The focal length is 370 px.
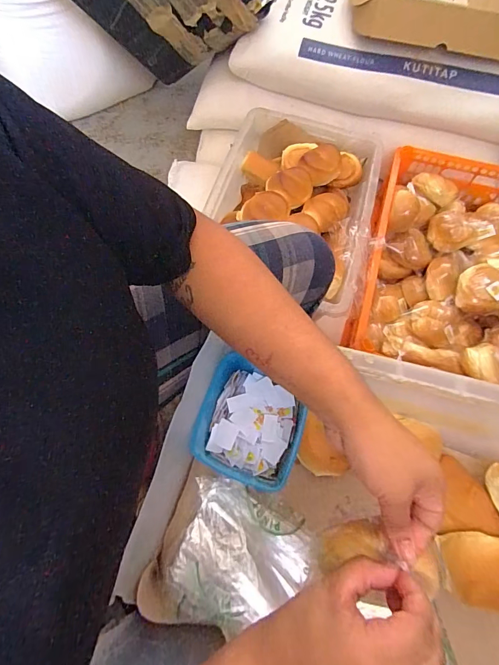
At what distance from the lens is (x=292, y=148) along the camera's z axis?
72.8 centimetres

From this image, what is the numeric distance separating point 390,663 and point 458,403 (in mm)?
188

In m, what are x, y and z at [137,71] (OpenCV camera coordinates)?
(-0.318, -0.742, 0.892)

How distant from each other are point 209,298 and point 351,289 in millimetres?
374

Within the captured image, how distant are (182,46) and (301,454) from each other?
0.80 m

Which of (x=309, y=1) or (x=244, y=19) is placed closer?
(x=244, y=19)

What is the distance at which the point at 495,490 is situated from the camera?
0.45m

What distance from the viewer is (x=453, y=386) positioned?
0.34m

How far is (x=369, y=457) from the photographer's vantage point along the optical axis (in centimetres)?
28.5

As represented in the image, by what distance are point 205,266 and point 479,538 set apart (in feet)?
1.27

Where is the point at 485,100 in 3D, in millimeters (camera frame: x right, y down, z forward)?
(440, -448, 653)

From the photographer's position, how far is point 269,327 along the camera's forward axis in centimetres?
29.0

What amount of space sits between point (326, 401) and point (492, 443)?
26.6cm

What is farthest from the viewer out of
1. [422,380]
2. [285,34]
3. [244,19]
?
[285,34]

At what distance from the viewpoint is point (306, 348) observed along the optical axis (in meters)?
0.29

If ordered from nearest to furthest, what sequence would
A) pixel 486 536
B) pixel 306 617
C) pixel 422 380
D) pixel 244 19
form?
pixel 306 617 < pixel 422 380 < pixel 486 536 < pixel 244 19

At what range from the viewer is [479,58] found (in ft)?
2.04

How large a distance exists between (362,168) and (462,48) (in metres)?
0.26

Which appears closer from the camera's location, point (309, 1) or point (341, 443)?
point (341, 443)

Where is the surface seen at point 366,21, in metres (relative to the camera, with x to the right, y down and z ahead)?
(0.217, -0.588, 0.601)

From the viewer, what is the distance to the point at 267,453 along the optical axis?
1.565ft

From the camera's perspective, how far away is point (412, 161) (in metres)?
0.73

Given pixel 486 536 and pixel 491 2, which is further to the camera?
pixel 491 2
